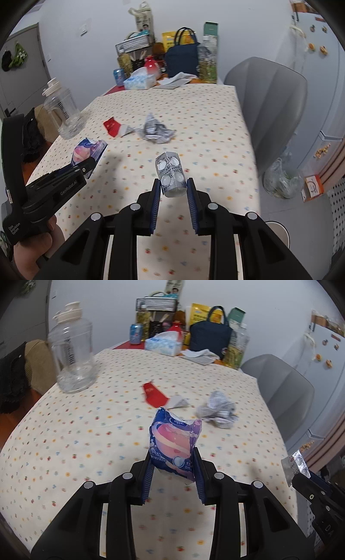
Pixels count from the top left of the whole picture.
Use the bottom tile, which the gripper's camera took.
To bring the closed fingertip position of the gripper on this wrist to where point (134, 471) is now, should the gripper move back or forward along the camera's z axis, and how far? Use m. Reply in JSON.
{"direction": "back", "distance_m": 0.044}

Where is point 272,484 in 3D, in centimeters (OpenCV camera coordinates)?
(18.6, 12.2, 16.9)

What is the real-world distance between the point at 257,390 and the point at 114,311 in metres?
1.082

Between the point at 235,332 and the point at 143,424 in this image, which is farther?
the point at 235,332

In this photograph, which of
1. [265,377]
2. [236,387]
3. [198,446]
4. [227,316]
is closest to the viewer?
[198,446]

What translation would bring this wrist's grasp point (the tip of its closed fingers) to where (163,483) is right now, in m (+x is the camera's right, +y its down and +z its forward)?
(-0.012, 0.052, 0.031)

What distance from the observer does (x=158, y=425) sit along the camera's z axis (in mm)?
116

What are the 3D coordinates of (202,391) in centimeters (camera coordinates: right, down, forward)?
(7.9, -7.2, 34.0)

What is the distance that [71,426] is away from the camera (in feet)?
0.639

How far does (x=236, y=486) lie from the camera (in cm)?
6.8

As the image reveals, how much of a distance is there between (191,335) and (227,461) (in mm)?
617

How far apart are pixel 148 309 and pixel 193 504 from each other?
93.0 cm

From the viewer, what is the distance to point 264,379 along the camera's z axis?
588 mm

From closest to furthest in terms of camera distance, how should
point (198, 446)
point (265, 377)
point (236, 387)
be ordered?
1. point (198, 446)
2. point (236, 387)
3. point (265, 377)

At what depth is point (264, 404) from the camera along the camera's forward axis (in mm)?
369

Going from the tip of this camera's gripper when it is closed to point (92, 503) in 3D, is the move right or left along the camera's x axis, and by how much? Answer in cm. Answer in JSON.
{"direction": "left", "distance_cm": 4.3}

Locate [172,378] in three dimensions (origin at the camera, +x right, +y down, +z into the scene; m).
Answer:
(0.002, -0.113, 0.365)

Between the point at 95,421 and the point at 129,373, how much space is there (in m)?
0.194

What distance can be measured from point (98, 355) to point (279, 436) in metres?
0.687

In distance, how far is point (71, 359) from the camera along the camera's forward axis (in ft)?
0.701

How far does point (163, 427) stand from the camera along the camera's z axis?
0.115 metres

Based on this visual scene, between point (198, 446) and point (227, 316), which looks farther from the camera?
point (227, 316)

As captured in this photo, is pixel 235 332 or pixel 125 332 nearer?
pixel 235 332

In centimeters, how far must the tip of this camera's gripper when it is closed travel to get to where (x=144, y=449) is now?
7.7

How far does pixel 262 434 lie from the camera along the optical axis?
0.259 meters

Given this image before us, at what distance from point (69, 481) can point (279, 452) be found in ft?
1.333

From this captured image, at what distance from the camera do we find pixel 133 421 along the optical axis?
23.1cm
